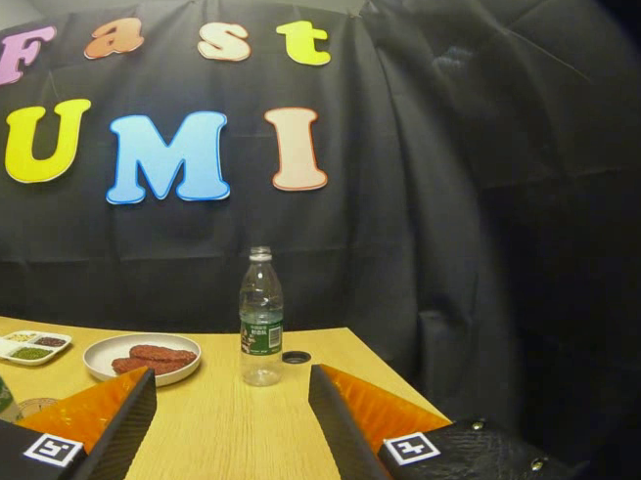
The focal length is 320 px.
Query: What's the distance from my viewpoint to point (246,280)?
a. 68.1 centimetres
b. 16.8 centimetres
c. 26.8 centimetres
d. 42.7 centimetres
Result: d
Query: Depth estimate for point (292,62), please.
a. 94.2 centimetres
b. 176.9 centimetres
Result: a
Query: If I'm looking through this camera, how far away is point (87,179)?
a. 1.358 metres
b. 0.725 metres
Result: b
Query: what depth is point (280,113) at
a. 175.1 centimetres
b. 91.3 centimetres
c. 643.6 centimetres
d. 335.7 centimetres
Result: b
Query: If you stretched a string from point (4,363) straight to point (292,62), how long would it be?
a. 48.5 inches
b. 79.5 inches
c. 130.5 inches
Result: a
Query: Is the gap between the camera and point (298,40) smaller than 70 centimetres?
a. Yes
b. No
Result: b
